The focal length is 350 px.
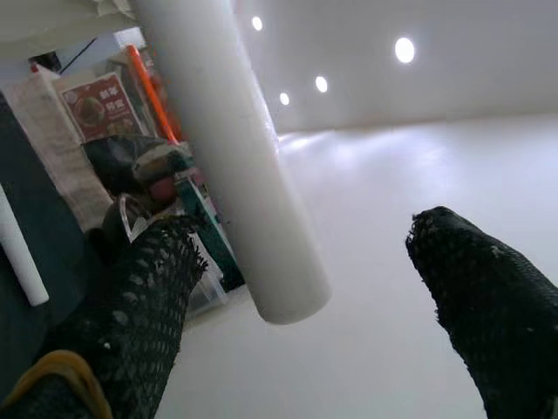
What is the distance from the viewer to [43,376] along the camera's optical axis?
56 millimetres

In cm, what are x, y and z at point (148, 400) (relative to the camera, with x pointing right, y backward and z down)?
(-2.5, -6.6, 3.7)

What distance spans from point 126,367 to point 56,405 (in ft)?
0.035

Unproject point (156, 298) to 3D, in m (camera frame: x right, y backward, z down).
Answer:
(-0.025, -0.071, 0.019)

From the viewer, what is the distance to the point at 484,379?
71 millimetres

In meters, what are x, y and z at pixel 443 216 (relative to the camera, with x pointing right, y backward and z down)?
(0.042, -0.091, 0.003)

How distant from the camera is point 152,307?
0.069 m

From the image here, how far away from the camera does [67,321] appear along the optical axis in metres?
0.061

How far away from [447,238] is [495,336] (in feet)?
0.078

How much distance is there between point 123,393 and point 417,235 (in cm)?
7.7

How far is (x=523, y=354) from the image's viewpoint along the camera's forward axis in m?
0.061

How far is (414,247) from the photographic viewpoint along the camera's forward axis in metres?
0.097

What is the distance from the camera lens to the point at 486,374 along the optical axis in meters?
0.070

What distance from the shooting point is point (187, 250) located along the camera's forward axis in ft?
0.293

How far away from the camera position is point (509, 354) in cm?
6.4
